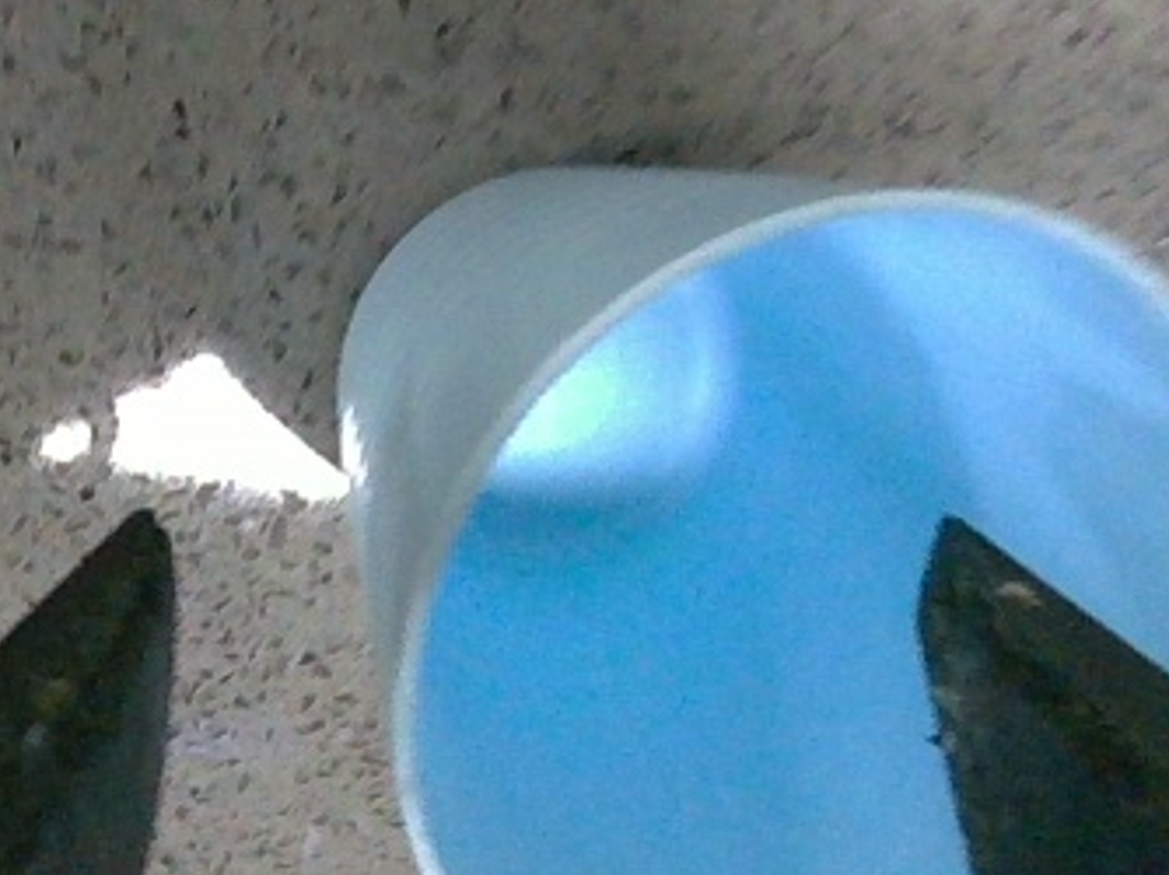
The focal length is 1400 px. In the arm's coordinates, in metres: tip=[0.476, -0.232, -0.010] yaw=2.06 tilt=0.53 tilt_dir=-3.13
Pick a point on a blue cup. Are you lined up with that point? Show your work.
Blue cup: pixel (673, 414)
Going straight down, the gripper lands at: (303, 412)
Error right in the image ~ 0.048 m
Error up in the image ~ 0.001 m
Image right, in the arm's axes = (cos(yaw), sin(yaw)) = (cos(2.06), sin(2.06)) = (-0.470, 0.883)
Image up, in the arm's axes = (-sin(yaw), cos(yaw)) = (-0.883, -0.470)
Move = error right * image right + error up * image up = 0.048 * (-0.470, 0.883) + 0.001 * (-0.883, -0.470) = (-0.023, 0.042) m
Target = tip + move = (0.476, -0.232) + (-0.023, 0.042) = (0.453, -0.190) m
Length of the move = sqrt((-0.023)**2 + 0.042**2) = 0.048 m
Lined up (within 0.02 m)? 0.048 >= 0.02, so no
